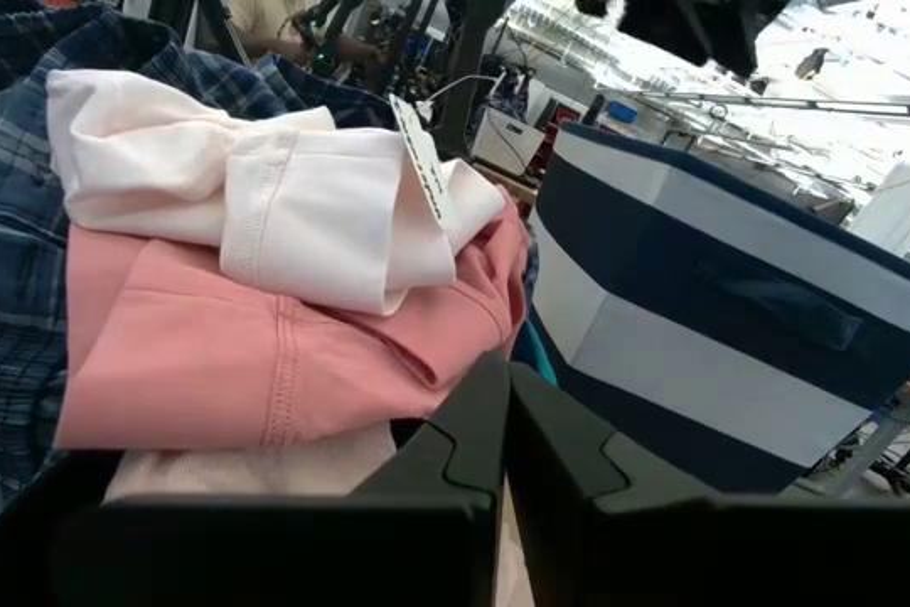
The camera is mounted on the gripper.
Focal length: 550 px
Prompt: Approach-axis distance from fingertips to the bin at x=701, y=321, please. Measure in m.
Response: 0.260 m.

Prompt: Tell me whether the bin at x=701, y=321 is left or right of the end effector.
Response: Right.

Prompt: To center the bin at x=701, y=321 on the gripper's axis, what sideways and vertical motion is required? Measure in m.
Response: Right 0.168 m and down 0.090 m.

